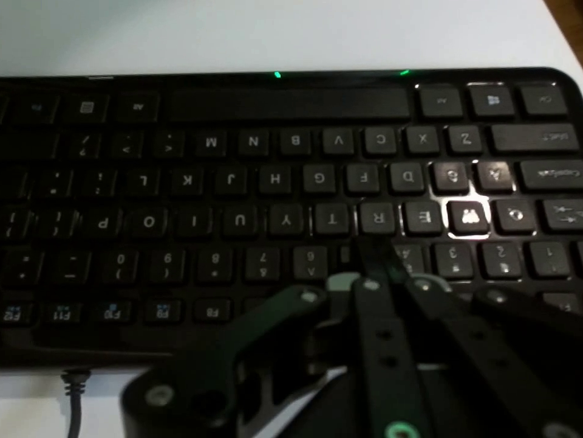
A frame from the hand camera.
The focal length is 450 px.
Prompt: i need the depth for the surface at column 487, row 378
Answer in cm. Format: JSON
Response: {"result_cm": 8.4}

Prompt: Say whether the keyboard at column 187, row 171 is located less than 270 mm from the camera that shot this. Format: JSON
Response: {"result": true}

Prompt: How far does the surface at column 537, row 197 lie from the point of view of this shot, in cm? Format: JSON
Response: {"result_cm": 19.2}

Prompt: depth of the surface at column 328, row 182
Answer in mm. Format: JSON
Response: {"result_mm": 191}

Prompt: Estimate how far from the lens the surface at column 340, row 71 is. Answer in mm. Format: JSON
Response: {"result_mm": 221}

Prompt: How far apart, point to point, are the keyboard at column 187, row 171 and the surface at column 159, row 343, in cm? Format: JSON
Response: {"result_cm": 7.3}

